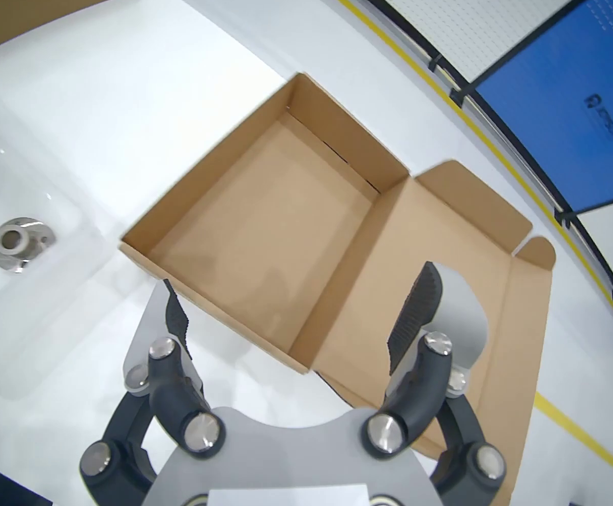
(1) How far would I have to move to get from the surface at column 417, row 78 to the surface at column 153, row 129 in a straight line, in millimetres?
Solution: 1592 mm.
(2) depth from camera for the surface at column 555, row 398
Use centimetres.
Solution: 118.9 cm.
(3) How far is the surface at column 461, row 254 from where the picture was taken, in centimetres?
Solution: 33.3 cm.
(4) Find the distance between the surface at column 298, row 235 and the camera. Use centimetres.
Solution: 32.7 cm.
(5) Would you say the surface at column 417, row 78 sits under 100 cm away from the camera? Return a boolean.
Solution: False
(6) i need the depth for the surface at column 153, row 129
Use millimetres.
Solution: 293 mm.
